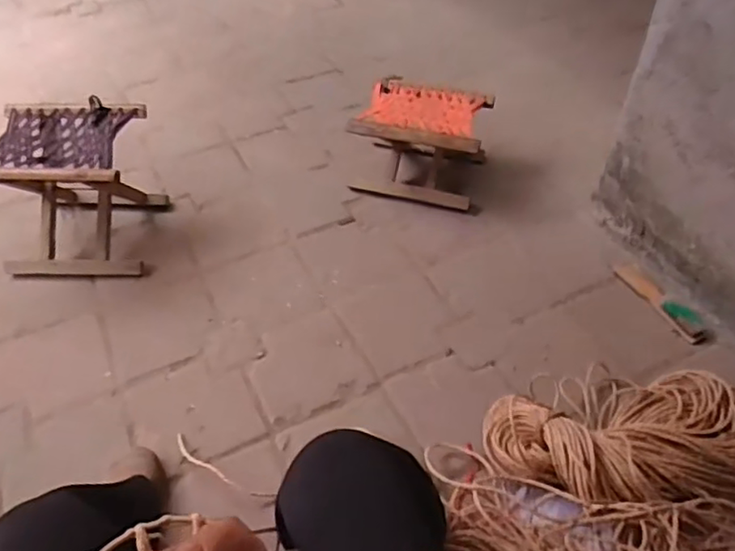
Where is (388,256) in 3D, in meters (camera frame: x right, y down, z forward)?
(0.046, -0.041, 1.307)

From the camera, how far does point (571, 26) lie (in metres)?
2.045

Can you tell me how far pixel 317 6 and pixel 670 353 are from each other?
1827mm

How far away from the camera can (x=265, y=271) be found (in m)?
1.263

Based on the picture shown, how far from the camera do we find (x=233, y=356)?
1.105 m

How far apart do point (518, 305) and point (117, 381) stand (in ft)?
2.563

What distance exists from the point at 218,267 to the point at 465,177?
0.632 meters

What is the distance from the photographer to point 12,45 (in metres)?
2.084

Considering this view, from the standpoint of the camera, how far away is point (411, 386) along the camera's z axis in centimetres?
107.5

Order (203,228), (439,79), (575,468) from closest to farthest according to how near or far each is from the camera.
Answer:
1. (575,468)
2. (203,228)
3. (439,79)

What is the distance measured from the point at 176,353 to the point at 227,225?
14.62 inches

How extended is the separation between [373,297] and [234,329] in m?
0.281

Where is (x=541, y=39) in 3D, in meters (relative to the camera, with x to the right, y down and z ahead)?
(0.583, -0.794, 2.016)

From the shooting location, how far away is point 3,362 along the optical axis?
1.107 metres

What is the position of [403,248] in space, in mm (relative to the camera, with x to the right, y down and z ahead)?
(79, -59, 1323)

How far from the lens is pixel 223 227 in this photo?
4.508 ft

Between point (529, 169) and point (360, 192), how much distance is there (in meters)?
0.466

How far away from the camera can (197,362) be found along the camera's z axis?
1.102 metres

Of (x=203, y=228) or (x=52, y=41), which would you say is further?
(x=52, y=41)

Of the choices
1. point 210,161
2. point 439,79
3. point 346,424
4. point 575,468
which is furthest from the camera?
point 439,79

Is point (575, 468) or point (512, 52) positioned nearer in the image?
point (575, 468)

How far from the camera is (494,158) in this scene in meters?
1.630

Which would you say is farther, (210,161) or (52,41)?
(52,41)
